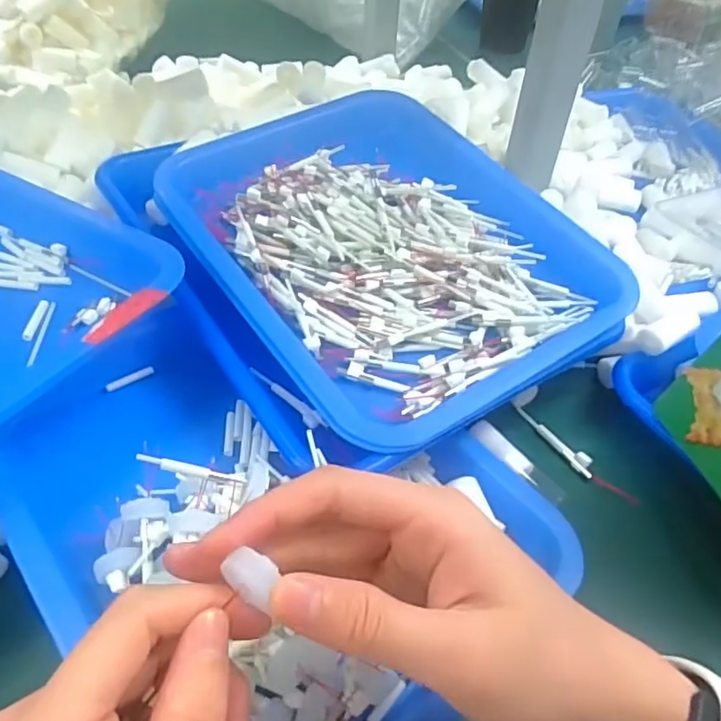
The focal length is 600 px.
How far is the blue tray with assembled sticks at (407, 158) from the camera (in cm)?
40.3
